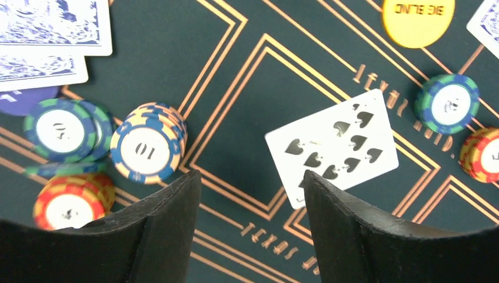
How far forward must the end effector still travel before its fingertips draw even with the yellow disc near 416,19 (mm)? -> 91 mm.
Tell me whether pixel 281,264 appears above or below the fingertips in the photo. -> Below.
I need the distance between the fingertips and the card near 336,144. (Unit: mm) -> 77 mm.
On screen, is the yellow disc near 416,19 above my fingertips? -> Yes.
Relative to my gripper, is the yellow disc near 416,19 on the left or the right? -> Right.
